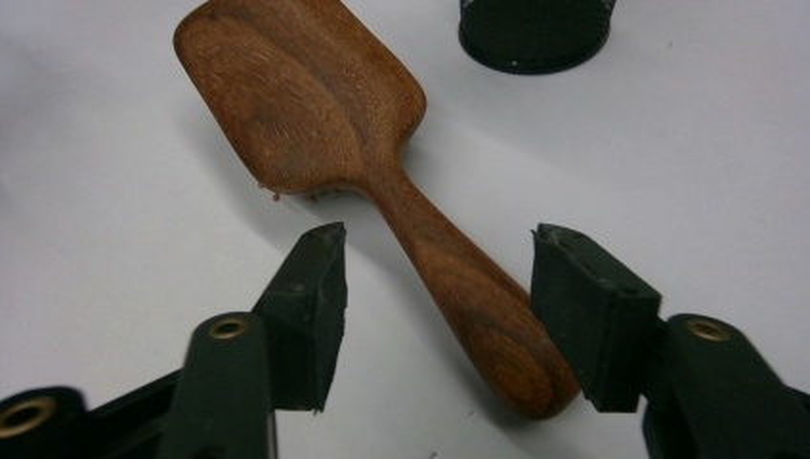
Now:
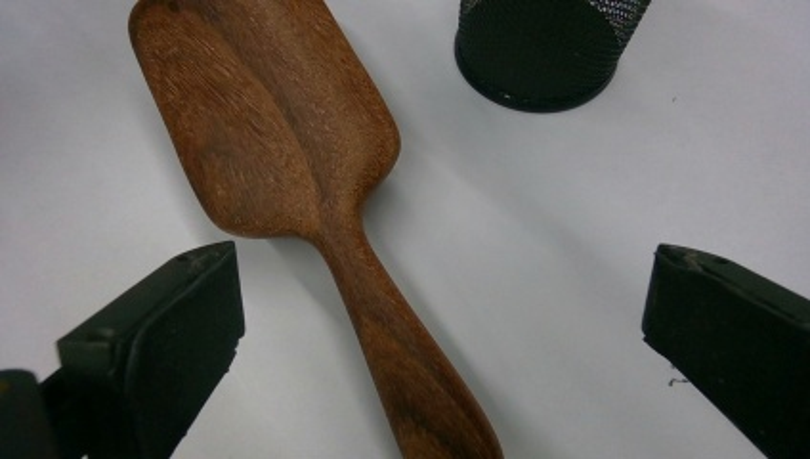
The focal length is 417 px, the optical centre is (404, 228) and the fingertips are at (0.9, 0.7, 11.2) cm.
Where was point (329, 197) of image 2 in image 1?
[369, 142]
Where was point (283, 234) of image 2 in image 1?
[329, 181]
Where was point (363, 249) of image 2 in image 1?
[406, 183]
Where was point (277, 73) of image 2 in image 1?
[309, 51]
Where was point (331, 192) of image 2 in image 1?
[370, 137]
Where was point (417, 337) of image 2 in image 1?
[471, 251]
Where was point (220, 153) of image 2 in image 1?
[265, 121]
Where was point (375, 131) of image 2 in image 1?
[402, 86]
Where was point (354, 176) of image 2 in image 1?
[389, 123]
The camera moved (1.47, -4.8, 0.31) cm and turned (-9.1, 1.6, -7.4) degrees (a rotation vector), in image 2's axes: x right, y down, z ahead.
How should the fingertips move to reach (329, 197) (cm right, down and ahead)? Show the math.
Same point in image 1: (369, 142)
Lens distortion: small
Without the rotation = (369, 142) rotated by (9.1, -1.6, 7.4) degrees = (372, 65)
Disparity in y = 65 - 197 = -132 px
Pixels from centre = 65 - 228 = -163 px
Depth = (focal length × move down - pixels from centre × move ahead) / disparity = (417 × (-4.8) - (-163) × 0.31) / (-132) = (-2001.6 - (-50.53)) / (-132) = -1951.07 / (-132) = 14.8 cm
Right of the camera = (x - centre x) × depth / focal length = (329 - 404) × 14.8 / 417 = -2.7 cm
Down from the camera = (y - centre y) × depth / focal length = (197 - 228) × 14.8 / 417 = -1.1 cm
From the fingertips = (right, down, depth) - fingertips = (-2.7, -1.1, 14.8) - (0.9, 0.7, 11.2) = (-3.6, -1.8, 3.6) cm
Between the fingers? no
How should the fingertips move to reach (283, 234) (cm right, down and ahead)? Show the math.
Same point in image 1: (329, 181)
Lens distortion: small
Without the rotation = (329, 181) rotated by (9.1, -1.6, 7.4) degrees = (326, 101)
Disparity in y = 101 - 234 = -133 px
Pixels from centre = 101 - 228 = -127 px
Depth = (focal length × move down - pixels from centre × move ahead) / disparity = (417 × (-4.8) - (-127) × 0.31) / (-133) = (-2001.6 - (-39.37)) / (-133) = -1962.23 / (-133) = 14.8 cm
Right of the camera = (x - centre x) × depth / focal length = (283 - 404) × 14.8 / 417 = -4.3 cm
Down from the camera = (y - centre y) × depth / focal length = (234 - 228) × 14.8 / 417 = 0.2 cm
From the fingertips = (right, down, depth) - fingertips = (-4.3, 0.2, 14.8) - (0.9, 0.7, 11.2) = (-5.2, -0.5, 3.6) cm
Between the fingers? no
